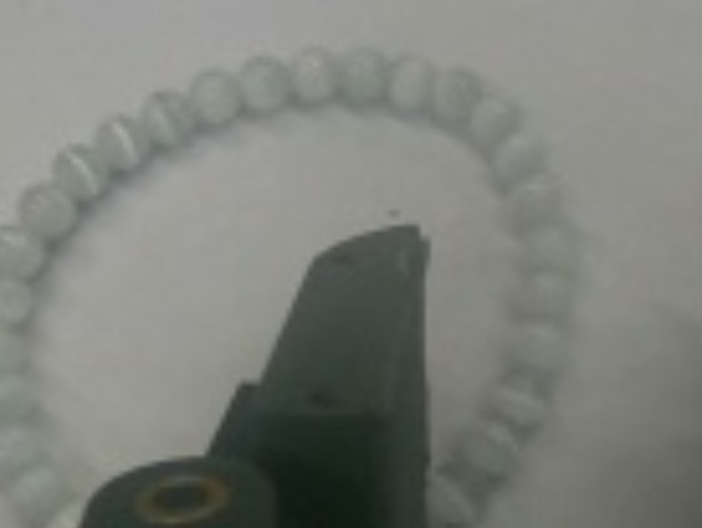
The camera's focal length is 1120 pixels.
estimated depth of the point at (105, 397) - 0.118 meters
the point at (53, 510) distance from lens - 0.112 meters
the point at (58, 248) distance from viewpoint - 0.128 meters
distance the point at (520, 192) to the point at (69, 274) - 0.050 meters
depth of the point at (509, 7) - 0.135 meters
spatial distance the point at (58, 248) to the point at (279, 28) - 0.037 meters
the point at (279, 28) range from camera - 0.139 meters
